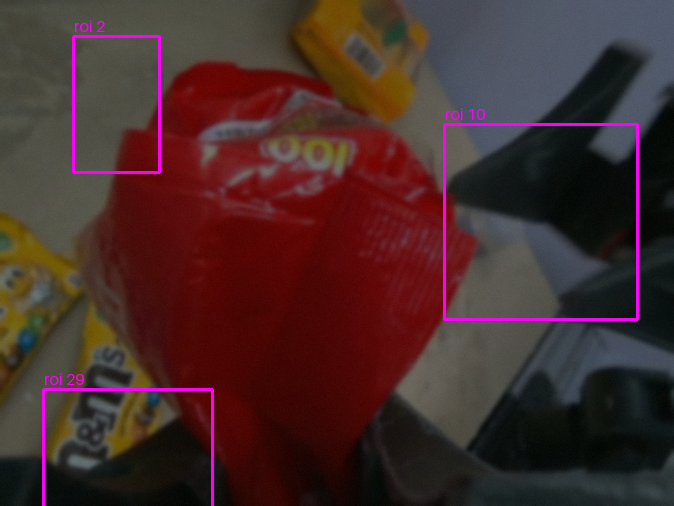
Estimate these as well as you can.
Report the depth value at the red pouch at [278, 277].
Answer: approximately 8.2 cm
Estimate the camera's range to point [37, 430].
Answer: approximately 8.7 cm
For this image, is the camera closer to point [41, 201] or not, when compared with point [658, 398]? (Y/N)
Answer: Y
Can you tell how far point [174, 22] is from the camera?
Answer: approximately 45.1 cm
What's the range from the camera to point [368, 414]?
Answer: approximately 8.6 cm
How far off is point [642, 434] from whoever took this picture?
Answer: approximately 42.9 cm
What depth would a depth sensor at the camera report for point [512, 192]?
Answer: approximately 28.8 cm
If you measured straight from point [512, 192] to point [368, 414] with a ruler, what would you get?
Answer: approximately 22.7 cm
